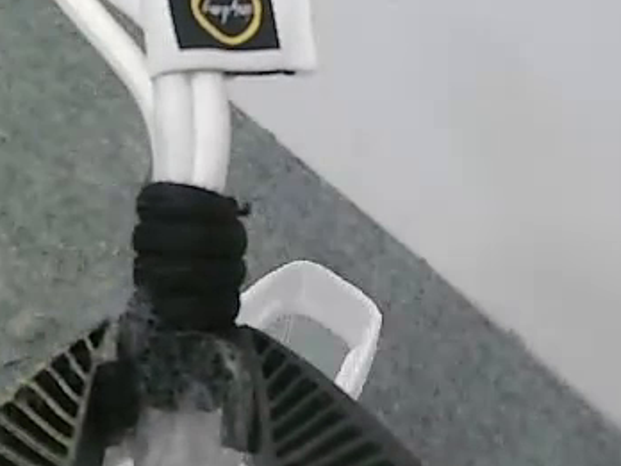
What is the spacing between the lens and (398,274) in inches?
20.80

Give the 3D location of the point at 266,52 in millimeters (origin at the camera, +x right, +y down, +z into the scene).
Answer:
(-7, -28, 124)

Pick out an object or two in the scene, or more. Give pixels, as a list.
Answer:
- clear pouch (313, 302)

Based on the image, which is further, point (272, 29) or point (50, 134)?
point (50, 134)

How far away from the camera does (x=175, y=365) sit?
11.9 centimetres

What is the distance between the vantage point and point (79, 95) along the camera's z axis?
50.1 centimetres

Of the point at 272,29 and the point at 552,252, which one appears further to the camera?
the point at 552,252

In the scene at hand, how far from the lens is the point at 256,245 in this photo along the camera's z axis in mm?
494

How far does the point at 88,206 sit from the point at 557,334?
11.80 inches

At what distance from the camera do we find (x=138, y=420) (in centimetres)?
11.9

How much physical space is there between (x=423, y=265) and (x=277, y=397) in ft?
1.43

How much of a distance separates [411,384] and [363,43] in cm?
20.3

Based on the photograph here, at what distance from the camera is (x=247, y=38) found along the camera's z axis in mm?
123

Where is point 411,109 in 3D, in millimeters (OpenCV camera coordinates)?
(60, -74, 486)

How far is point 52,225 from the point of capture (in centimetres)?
44.1

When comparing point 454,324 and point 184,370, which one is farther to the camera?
point 454,324

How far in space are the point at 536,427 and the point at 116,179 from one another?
0.962ft

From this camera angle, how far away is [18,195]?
442 millimetres
